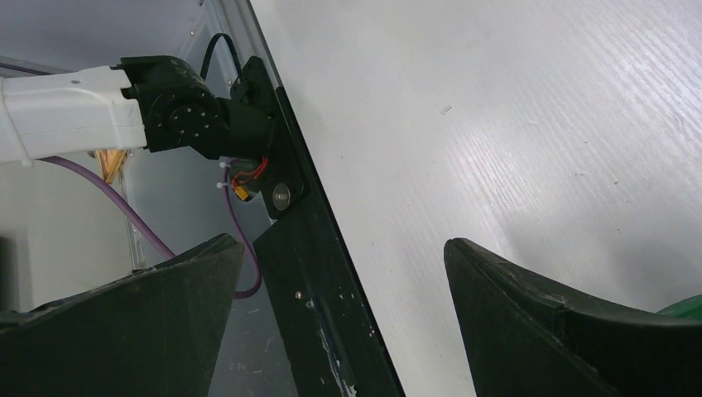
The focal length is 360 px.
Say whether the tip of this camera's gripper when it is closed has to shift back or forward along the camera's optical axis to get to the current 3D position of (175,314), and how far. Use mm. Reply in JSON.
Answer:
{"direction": "back", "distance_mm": 57}

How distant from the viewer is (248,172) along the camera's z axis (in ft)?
1.409

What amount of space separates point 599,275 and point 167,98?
1.126ft

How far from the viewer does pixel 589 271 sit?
0.207 m

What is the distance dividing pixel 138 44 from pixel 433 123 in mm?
532

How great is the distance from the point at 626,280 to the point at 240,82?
1.429 ft

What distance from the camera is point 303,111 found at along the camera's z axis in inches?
15.22

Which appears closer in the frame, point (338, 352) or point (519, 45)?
point (519, 45)

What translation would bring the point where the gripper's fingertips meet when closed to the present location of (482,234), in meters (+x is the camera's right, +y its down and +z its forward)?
(0.097, 0.008, 0.101)

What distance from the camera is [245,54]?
46.6 centimetres

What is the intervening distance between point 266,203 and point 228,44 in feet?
0.798

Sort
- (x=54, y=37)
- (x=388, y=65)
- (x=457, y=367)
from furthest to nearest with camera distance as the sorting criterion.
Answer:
(x=54, y=37) → (x=388, y=65) → (x=457, y=367)

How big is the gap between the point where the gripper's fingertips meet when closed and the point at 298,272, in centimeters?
24.6

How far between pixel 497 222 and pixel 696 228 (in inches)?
3.88

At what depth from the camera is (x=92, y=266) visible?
1.917m

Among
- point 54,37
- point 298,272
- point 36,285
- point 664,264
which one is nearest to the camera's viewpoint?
point 664,264

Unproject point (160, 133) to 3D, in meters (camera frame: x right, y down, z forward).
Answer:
(-0.168, -0.057, 0.317)

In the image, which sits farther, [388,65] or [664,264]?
[388,65]

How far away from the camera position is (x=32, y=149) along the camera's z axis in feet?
0.911

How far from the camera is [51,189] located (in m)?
1.952

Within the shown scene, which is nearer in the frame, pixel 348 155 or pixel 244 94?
pixel 348 155

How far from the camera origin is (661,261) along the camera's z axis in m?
0.185

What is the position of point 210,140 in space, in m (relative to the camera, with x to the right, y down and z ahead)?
(-0.134, -0.056, 0.349)

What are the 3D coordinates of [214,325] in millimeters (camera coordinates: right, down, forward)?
(-45, 43, 119)

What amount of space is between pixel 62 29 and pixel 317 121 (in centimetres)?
43.4

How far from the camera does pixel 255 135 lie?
0.383 m

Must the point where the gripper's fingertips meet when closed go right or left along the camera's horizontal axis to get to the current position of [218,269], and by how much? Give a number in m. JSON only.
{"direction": "left", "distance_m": 0.042}
